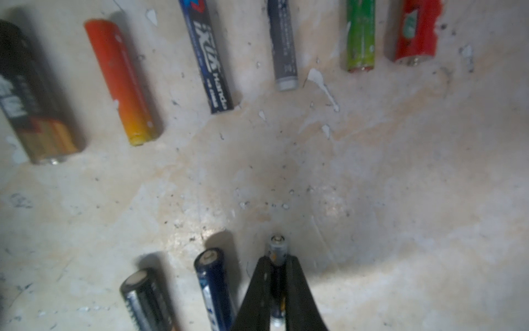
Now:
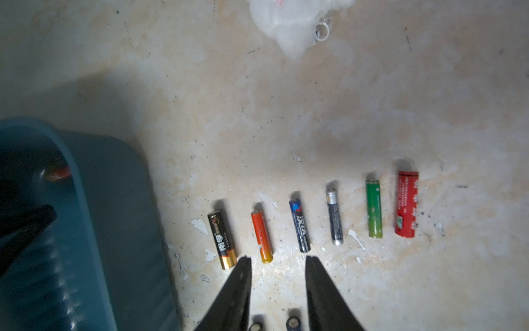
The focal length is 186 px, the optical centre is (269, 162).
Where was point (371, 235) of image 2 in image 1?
[353, 67]
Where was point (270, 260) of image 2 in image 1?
[150, 139]
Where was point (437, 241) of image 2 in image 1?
[460, 83]
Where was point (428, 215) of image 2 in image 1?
[453, 31]
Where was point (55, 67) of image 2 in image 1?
out of view
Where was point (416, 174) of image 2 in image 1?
out of view
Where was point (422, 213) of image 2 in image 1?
[443, 27]
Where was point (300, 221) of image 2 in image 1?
[203, 36]
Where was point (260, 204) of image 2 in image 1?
[119, 18]
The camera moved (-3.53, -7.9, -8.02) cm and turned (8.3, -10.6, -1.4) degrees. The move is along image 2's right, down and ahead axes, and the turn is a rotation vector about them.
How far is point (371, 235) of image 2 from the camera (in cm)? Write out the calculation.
Match in image 1: (353, 67)
Lens distortion: small, but non-square pixels can throw off triangulation
Depth by eye ≈ 15.0 cm
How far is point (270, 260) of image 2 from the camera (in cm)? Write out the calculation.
Match in image 1: (150, 139)
Lens distortion: small, but non-square pixels can throw off triangulation
Depth by eye ≈ 16.3 cm
